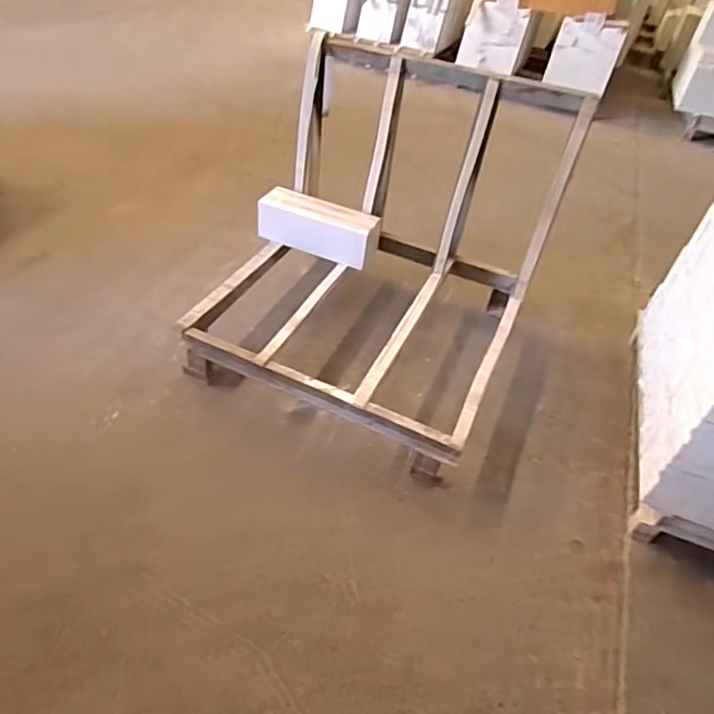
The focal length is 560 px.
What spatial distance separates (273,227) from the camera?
218.2 centimetres

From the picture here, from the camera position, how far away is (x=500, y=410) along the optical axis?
1990mm

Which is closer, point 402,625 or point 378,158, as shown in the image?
point 402,625

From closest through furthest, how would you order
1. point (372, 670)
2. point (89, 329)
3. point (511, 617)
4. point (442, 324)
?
point (372, 670), point (511, 617), point (89, 329), point (442, 324)

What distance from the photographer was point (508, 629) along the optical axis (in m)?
1.455

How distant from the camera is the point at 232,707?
1.226m

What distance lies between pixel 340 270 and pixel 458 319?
1.882 feet

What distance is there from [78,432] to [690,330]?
1.872m

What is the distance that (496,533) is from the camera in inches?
64.40

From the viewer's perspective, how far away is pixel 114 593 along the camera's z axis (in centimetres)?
138.4

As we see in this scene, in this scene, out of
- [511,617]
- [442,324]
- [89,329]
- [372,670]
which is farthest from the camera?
[442,324]

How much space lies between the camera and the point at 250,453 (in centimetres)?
180.9

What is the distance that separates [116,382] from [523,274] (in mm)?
1484

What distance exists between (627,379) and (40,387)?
7.032ft

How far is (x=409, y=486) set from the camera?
1732mm

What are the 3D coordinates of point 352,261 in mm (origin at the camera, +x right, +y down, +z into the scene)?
(-19, -366, 2161)

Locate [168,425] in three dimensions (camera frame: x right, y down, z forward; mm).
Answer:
(-626, 225, 1820)

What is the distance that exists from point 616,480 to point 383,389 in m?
0.786

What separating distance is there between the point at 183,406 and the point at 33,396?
49.6 centimetres

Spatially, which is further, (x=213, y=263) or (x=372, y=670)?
(x=213, y=263)

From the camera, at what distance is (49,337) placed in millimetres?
1977

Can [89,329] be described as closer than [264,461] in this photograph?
No

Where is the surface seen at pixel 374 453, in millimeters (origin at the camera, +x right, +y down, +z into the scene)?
(52, 308, 1803)
